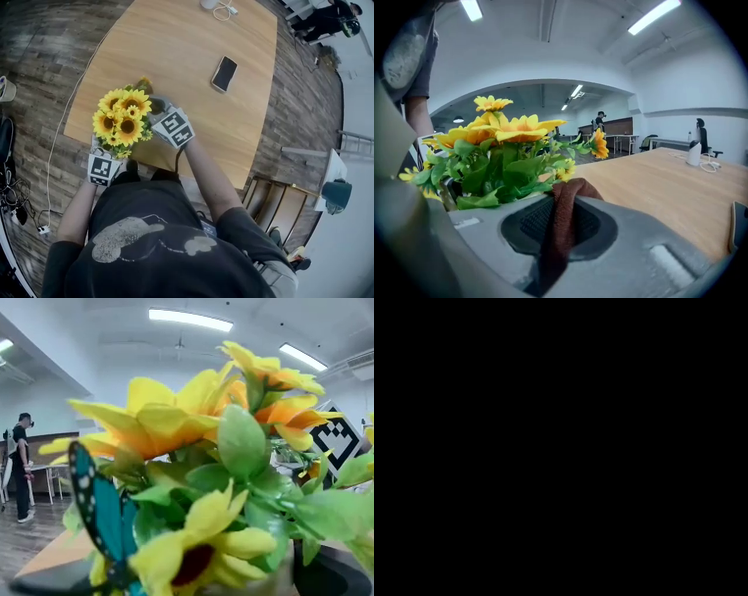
Q: Camera distance of point <110, 383>?
A: 3.13 m
Q: depth of point <336, 387>
A: 2.63 m
Q: Determine the distance from point <110, 383> to point <346, 365>.
A: 5.05 m
Q: Estimate how far from the lens point <184, 381> is.
A: 3.28 m
